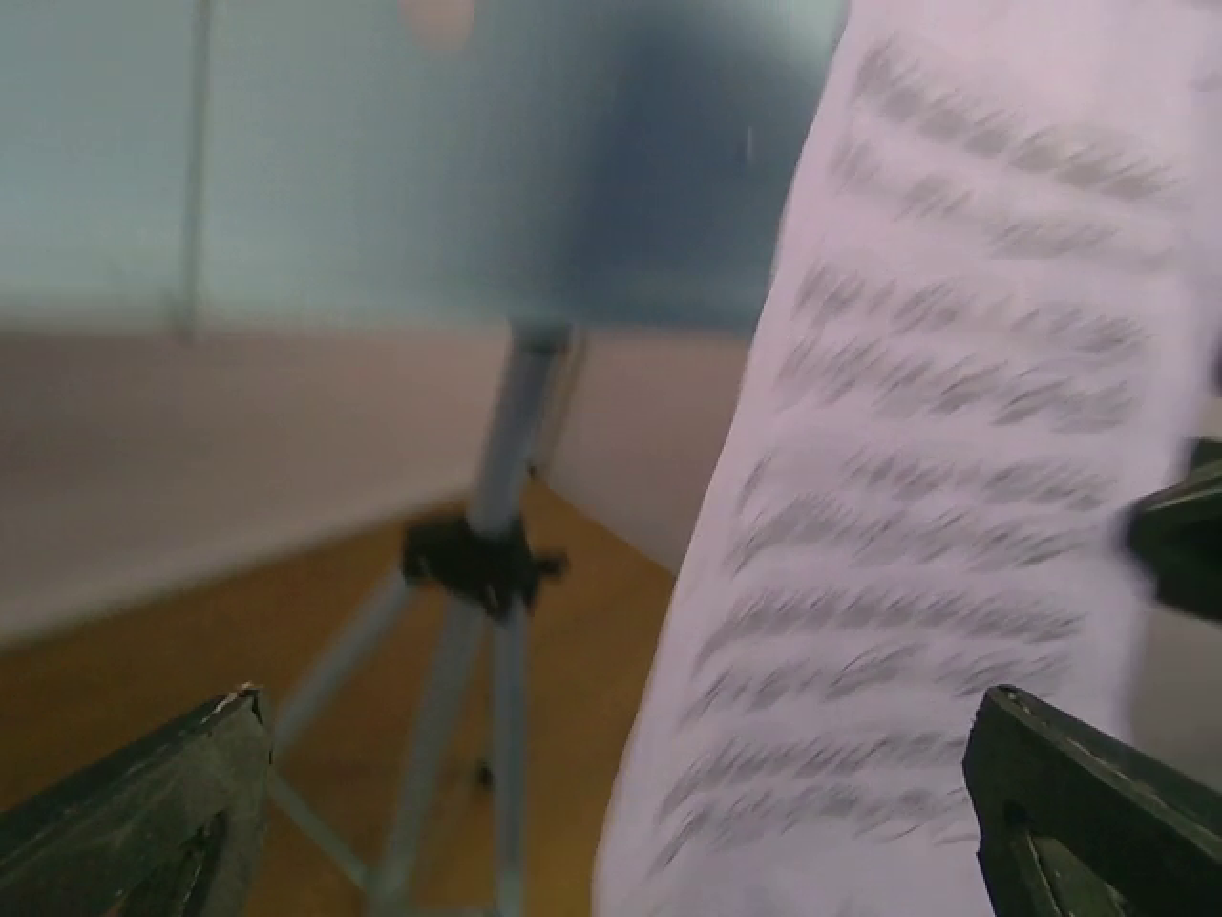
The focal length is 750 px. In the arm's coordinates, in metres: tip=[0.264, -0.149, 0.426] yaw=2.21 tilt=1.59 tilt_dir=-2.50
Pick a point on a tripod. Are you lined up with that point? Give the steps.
Tripod: pixel (478, 554)
Where the gripper would land if lowered straight down: below the image
Error right in the image ≈ -0.027 m
Error up in the image ≈ 0.197 m
Image right, in the arm's axes = (cos(yaw), sin(yaw)) = (cos(2.21), sin(2.21)) = (-0.597, 0.803)
Image up, in the arm's axes = (-sin(yaw), cos(yaw)) = (-0.803, -0.597)
Move = error right · image right + error up · image up = -0.027 · (-0.597, 0.803) + 0.197 · (-0.803, -0.597) = (-0.142, -0.139) m
Goal = tip + move = (0.264, -0.149) + (-0.142, -0.139) = (0.122, -0.288) m
Distance to move = √((-0.142)² + (-0.139)²) = 0.199 m
Lined up (within 0.02 m)? 0.199 ≥ 0.02, so no
